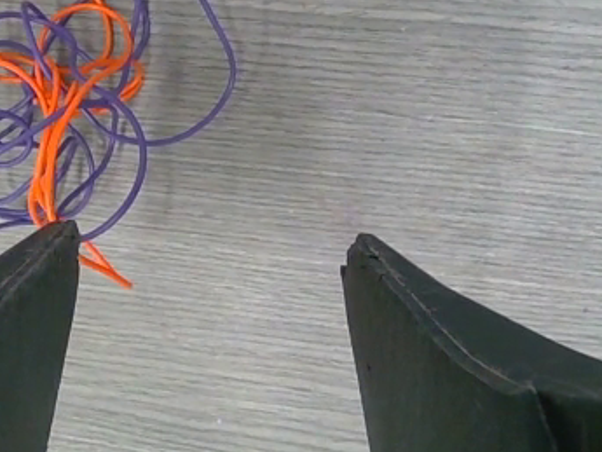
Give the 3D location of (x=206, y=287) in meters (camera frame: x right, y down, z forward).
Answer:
(-0.034, 0.021, 0.243)

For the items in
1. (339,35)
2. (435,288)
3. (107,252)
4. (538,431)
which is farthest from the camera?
(107,252)

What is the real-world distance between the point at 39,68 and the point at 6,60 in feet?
0.04

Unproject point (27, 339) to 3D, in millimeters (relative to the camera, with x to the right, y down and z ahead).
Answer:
(-46, 19, 111)

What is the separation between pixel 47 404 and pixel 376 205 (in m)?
0.14

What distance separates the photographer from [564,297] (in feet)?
0.80

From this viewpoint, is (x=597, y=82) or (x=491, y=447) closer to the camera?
(x=491, y=447)

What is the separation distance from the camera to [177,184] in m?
0.23

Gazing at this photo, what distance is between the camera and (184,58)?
0.22 metres

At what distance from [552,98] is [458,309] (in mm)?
145

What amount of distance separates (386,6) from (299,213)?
0.07m

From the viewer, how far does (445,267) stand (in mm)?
240

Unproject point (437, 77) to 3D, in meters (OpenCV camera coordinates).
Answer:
(0.043, -0.048, 0.223)

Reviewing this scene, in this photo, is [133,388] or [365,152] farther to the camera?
[133,388]

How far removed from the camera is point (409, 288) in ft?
0.36

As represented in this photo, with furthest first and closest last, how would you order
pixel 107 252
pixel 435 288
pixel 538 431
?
pixel 107 252 > pixel 435 288 > pixel 538 431

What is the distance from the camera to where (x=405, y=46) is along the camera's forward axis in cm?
22.0

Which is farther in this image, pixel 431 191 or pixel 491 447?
pixel 431 191

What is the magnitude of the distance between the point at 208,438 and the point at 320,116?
127mm

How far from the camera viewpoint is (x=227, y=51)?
220mm

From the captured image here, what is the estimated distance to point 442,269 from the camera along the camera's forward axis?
24.0cm

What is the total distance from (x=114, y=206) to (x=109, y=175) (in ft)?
0.04

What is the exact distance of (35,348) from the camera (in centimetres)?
11.7
